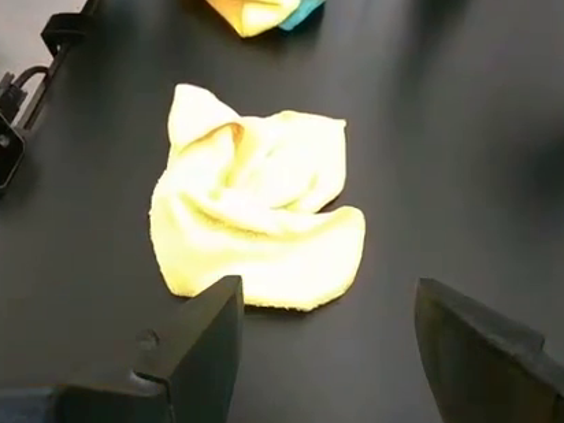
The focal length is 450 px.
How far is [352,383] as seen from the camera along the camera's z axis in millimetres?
282

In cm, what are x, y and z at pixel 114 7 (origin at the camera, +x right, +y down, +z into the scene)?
(-15.9, -19.3, 42.2)

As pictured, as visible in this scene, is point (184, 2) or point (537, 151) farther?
point (184, 2)

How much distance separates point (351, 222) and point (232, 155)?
0.098 metres

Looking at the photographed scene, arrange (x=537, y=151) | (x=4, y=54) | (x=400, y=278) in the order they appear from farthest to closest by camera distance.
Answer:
1. (x=4, y=54)
2. (x=537, y=151)
3. (x=400, y=278)

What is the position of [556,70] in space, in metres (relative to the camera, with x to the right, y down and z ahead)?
(0.268, -0.138, 0.425)

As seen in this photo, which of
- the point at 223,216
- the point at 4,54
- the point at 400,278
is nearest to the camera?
the point at 223,216

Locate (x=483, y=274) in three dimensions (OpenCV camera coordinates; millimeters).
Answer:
(149, 47, 323)

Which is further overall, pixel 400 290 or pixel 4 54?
pixel 4 54

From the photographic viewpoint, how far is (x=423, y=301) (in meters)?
0.099

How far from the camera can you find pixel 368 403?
0.278 m

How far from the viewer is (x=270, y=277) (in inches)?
11.28

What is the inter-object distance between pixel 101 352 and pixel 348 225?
7.27 inches

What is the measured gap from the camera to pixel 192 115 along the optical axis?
1.059 ft

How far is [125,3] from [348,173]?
0.897 feet

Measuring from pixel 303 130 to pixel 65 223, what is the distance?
19.2cm

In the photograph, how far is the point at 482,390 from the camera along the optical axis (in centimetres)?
7.4

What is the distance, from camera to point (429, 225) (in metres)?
0.338

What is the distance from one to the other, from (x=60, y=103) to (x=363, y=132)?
0.252 meters

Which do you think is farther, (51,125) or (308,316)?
(51,125)

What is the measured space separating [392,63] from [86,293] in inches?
12.80

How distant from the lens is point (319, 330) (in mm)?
297

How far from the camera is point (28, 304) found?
0.291 meters
